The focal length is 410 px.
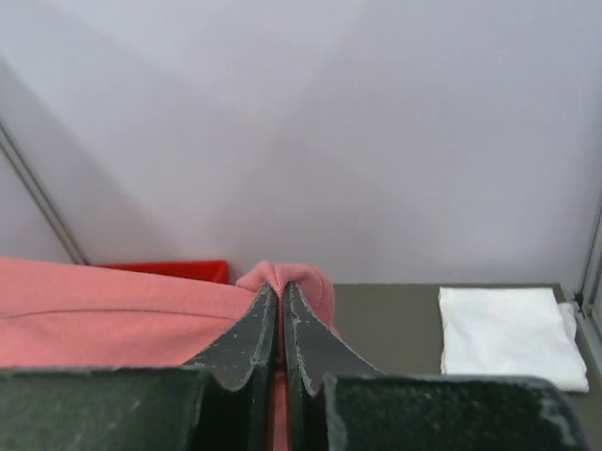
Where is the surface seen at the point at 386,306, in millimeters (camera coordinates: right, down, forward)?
(178, 170, 848)

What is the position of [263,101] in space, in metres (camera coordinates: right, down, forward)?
(-0.069, -0.225, 0.740)

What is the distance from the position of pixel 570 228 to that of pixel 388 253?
33.6 cm

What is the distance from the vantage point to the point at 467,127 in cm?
68.9

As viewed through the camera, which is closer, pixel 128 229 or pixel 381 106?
pixel 381 106

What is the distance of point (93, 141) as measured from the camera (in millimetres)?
871

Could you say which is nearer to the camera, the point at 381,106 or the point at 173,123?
the point at 381,106

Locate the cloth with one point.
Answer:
(86, 304)

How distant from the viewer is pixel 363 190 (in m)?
0.799

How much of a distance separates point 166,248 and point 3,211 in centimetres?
37.4

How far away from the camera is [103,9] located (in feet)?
2.307

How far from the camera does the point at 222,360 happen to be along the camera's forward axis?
0.077 meters

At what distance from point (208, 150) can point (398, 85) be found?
0.387 meters

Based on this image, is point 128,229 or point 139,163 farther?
point 128,229

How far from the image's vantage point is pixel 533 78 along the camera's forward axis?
62.4 cm

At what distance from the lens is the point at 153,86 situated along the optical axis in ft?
2.519

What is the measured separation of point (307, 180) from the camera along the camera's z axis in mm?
814

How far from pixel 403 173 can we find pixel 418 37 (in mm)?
233
